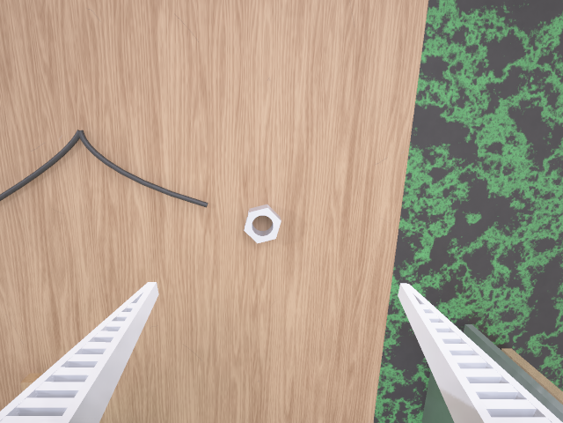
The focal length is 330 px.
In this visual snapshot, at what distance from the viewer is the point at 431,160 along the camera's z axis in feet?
4.449

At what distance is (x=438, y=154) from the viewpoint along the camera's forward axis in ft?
4.436

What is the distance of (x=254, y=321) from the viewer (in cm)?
42.8

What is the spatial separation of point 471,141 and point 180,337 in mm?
1379

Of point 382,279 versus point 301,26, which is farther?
point 382,279

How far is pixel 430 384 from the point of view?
1.586m

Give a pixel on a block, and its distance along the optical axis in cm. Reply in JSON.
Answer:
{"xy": [29, 380], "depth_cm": 41.1}

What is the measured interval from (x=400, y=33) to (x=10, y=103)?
42.8 centimetres

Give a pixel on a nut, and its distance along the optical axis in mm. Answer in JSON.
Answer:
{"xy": [262, 233], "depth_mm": 389}

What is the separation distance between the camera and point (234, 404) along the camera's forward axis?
45.5 cm

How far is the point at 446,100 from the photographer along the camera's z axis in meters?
1.303

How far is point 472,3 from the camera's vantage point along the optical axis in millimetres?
1229

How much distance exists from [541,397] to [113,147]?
4.933 feet

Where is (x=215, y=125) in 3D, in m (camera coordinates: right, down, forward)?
(-0.075, -0.097, 0.369)

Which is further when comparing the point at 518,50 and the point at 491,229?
the point at 491,229

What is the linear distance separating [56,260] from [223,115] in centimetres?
26.4

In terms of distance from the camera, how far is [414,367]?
1585 mm

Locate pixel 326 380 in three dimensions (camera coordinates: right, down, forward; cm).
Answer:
(6.3, 23.5, 45.6)

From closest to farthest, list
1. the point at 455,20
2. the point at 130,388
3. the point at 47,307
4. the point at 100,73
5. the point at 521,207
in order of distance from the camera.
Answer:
1. the point at 100,73
2. the point at 47,307
3. the point at 130,388
4. the point at 455,20
5. the point at 521,207
